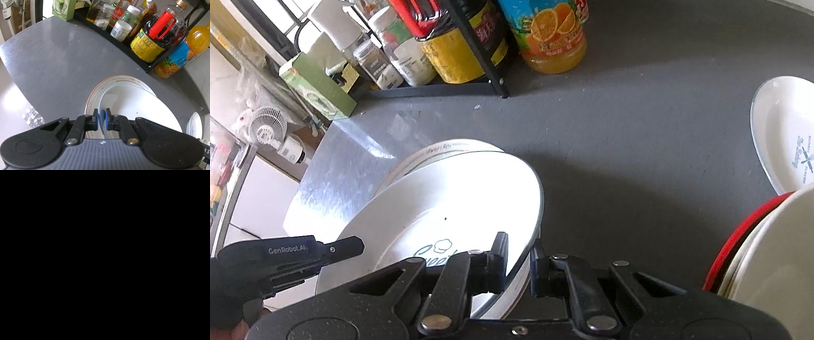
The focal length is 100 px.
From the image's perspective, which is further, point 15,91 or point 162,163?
point 15,91

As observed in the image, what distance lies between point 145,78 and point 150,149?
305 mm

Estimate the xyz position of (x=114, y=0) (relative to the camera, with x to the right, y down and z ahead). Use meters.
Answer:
(0.038, -0.302, 0.278)

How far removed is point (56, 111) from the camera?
0.198 meters

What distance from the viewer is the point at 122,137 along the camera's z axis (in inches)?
2.51

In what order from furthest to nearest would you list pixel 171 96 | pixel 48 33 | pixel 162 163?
pixel 171 96 → pixel 48 33 → pixel 162 163

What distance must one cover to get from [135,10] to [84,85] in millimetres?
267

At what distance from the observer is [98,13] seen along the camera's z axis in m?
0.301

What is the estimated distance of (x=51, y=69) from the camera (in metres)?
0.230

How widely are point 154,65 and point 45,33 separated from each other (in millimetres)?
374

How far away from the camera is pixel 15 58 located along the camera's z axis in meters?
0.202

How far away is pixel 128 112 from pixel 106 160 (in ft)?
0.570

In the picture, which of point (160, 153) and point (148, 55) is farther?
point (148, 55)

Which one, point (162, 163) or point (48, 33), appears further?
point (48, 33)

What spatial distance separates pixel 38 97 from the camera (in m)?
0.194

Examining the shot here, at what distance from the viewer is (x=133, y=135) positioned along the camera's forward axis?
0.065 meters

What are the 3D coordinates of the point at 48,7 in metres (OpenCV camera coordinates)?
(-0.501, -0.705, 0.624)

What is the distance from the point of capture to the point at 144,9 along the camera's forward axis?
0.808 feet

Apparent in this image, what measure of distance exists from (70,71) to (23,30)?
0.259 m

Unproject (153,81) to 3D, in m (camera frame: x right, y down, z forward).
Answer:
(0.170, -0.013, 0.337)

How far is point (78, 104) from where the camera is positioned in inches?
8.68

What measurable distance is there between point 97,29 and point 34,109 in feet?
1.051

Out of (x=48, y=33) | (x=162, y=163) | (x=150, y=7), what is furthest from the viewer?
(x=48, y=33)
